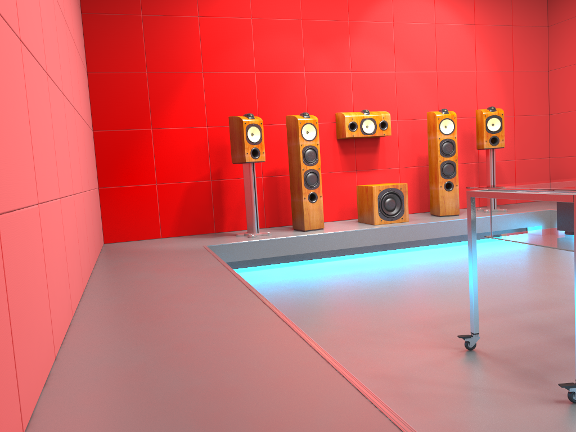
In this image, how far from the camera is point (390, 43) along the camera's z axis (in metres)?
5.15

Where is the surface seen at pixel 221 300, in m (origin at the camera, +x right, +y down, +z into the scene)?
(-0.30, 0.38, 2.21)

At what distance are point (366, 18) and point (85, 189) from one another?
3.36 metres

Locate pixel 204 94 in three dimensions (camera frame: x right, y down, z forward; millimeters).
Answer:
(-775, -1130, 4629)

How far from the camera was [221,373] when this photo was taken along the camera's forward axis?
1409 mm

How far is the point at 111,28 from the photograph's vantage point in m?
4.35

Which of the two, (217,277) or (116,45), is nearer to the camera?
(217,277)

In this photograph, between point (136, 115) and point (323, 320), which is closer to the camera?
point (323, 320)

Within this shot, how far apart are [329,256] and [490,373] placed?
264 centimetres

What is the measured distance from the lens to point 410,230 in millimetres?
4481

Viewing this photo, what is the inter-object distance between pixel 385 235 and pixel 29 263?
3.43 meters

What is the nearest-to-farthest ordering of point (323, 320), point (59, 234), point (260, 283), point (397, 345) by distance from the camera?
point (59, 234) → point (397, 345) → point (323, 320) → point (260, 283)

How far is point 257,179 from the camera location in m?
4.83

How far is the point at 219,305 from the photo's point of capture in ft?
6.99

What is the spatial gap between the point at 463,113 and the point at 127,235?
3746mm

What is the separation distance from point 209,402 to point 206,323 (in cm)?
66

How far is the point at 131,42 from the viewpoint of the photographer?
14.4ft

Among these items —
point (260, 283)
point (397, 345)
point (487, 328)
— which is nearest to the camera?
point (397, 345)

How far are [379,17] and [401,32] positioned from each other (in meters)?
0.29

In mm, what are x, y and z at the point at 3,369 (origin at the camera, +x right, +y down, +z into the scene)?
(-578, 312, 1012)

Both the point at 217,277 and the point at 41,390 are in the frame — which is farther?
the point at 217,277

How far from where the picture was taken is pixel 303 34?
487 centimetres

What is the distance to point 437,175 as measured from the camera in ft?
16.0
